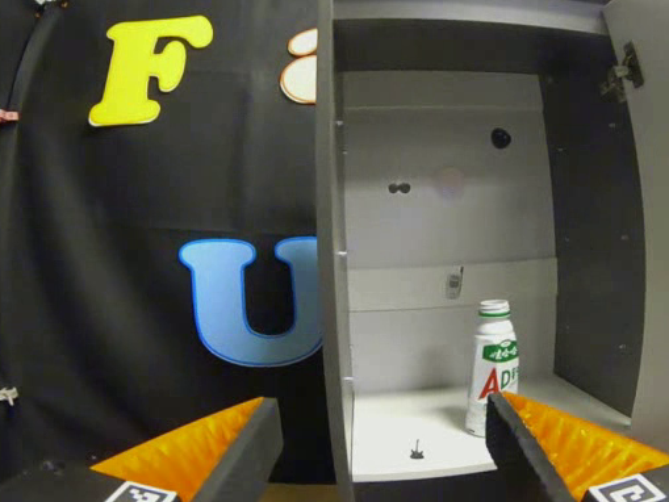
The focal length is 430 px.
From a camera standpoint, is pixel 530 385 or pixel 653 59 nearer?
pixel 653 59

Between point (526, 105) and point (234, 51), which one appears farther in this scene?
point (234, 51)

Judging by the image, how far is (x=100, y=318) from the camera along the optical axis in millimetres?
823

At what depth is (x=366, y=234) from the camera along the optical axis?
0.68 m

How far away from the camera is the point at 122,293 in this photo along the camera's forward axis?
83.0 centimetres

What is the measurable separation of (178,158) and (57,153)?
31.7 centimetres

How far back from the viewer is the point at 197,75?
0.86 meters

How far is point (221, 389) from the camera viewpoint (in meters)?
0.85

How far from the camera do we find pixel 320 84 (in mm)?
383

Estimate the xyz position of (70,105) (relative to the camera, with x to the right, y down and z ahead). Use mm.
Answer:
(-649, -367, 812)

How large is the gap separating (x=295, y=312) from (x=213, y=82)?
606 mm

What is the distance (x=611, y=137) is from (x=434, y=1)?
0.30 m

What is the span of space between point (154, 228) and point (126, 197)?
10.1cm

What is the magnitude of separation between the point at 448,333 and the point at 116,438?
829 millimetres

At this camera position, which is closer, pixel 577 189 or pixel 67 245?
pixel 577 189

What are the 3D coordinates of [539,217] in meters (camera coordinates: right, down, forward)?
(0.352, -0.059, 0.661)

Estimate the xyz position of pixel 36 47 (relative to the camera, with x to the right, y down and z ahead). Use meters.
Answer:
(-0.828, -0.571, 0.790)

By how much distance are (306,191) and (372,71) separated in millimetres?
317

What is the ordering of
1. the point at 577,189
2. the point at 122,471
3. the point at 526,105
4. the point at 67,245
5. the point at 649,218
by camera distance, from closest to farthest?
the point at 122,471 → the point at 649,218 → the point at 577,189 → the point at 526,105 → the point at 67,245

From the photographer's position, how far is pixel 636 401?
387 millimetres

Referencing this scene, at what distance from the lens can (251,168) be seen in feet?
2.83

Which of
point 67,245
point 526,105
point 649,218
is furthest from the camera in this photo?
point 67,245

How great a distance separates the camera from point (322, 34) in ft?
1.26
